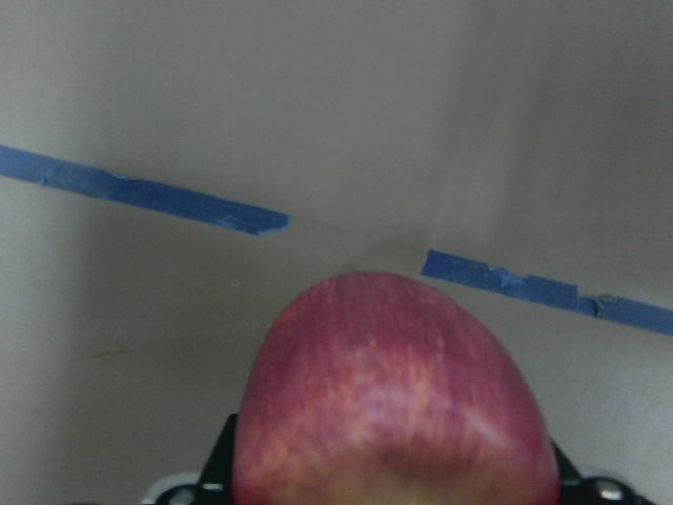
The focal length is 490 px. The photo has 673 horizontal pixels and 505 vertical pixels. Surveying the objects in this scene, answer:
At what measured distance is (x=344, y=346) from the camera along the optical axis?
0.135 metres

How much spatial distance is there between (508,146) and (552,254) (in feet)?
0.140

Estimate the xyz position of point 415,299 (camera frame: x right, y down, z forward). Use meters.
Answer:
(0.025, 0.015, 0.161)

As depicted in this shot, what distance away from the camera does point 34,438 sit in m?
0.185

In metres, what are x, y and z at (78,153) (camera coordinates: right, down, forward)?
(-0.088, -0.034, 0.164)

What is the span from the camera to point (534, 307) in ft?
0.598

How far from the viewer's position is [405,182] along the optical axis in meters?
0.171

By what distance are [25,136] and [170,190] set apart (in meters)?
0.050

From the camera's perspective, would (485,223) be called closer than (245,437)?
No

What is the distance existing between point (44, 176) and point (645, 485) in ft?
0.851

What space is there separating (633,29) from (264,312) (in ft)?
0.527

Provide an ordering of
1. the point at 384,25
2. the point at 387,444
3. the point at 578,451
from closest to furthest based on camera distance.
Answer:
the point at 387,444
the point at 384,25
the point at 578,451

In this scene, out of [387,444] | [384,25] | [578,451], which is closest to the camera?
[387,444]

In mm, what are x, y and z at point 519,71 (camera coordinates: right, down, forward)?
(61, -62, 165)

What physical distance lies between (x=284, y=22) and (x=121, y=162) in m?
0.072

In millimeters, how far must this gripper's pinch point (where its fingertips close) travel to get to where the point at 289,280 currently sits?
59

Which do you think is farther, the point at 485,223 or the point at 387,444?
the point at 485,223

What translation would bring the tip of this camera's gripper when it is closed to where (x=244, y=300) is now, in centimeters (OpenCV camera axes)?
(-4.7, -4.1, 1.7)

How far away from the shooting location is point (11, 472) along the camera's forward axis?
0.614 ft

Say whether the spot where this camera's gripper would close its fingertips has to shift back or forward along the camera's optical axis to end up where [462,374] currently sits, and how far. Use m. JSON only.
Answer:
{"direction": "back", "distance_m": 0.023}

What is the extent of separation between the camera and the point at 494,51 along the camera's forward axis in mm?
164

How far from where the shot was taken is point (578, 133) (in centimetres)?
17.0

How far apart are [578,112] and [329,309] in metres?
0.110

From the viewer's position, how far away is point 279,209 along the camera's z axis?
17.1 cm

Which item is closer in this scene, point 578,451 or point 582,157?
point 582,157

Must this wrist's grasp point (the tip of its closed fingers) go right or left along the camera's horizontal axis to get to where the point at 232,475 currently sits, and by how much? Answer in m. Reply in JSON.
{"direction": "left", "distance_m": 0.038}

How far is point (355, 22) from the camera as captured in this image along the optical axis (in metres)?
0.160
